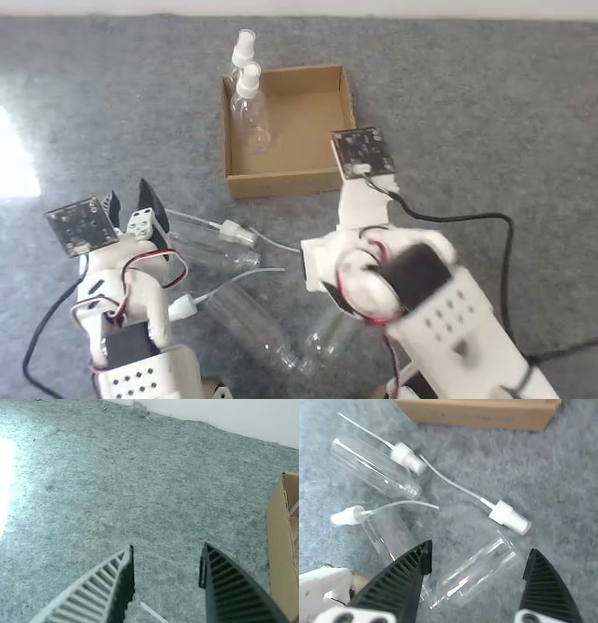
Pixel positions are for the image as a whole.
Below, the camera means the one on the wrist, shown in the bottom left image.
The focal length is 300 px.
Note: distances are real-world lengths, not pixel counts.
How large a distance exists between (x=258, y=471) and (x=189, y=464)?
0.107m

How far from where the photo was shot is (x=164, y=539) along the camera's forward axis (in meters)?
0.349

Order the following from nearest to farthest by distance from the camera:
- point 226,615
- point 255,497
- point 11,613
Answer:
point 226,615 < point 11,613 < point 255,497

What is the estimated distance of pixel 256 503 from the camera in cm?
40.8

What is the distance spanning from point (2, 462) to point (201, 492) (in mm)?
274

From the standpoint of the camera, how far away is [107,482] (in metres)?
0.408

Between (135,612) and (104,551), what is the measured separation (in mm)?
76

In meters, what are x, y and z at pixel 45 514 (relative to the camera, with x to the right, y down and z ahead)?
(-0.122, 0.005, 0.364)

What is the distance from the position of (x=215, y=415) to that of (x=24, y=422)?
322 millimetres

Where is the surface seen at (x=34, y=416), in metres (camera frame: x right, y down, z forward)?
(-0.186, -0.154, 0.502)

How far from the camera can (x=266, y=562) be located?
1.117 ft

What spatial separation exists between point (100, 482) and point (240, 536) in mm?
194

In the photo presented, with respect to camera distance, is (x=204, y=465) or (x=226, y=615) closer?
(x=226, y=615)

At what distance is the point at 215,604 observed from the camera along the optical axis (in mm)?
102

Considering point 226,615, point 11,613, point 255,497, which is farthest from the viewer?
point 255,497

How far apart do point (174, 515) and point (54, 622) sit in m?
0.292

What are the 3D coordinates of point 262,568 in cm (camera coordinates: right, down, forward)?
(12.6, 6.5, 33.3)

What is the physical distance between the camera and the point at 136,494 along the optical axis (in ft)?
1.297

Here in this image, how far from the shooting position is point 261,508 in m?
0.402

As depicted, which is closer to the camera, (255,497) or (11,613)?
(11,613)

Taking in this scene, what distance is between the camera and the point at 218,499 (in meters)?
0.408

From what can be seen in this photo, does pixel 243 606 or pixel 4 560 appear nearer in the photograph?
pixel 243 606

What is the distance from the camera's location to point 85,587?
10.5cm
